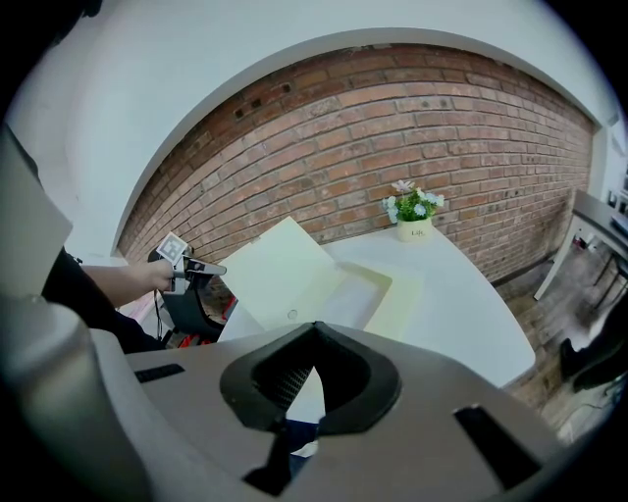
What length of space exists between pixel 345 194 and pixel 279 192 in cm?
26.5

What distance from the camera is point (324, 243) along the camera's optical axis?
67.9 cm

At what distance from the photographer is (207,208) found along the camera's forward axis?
2.079ft

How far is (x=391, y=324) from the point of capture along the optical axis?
0.951 ft

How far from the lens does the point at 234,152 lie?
1.595 feet

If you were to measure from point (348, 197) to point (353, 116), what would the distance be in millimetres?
295

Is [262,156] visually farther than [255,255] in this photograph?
Yes

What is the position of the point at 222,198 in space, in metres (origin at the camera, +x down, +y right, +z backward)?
(-0.242, -0.430, -0.601)

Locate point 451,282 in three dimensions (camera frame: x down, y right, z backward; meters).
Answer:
(0.082, 0.349, -0.297)

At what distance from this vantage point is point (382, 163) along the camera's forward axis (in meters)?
0.467

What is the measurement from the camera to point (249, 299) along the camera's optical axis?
0.403 m

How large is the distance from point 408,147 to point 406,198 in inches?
8.58

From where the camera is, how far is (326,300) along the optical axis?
0.430 m

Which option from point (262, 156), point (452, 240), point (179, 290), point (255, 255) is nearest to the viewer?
point (179, 290)

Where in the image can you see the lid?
(279, 264)

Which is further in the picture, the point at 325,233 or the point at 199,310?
the point at 199,310

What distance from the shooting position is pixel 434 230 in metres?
0.475

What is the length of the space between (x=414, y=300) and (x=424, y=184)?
0.459 metres
